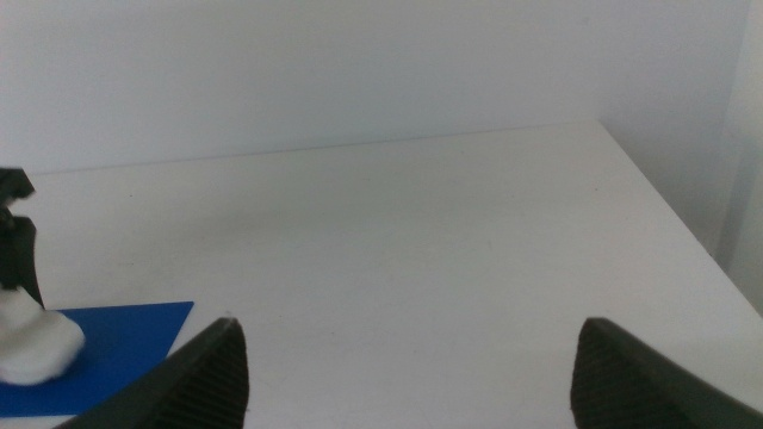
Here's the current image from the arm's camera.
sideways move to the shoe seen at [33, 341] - Left 22.2 centimeters
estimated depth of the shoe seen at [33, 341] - 33.7 centimeters
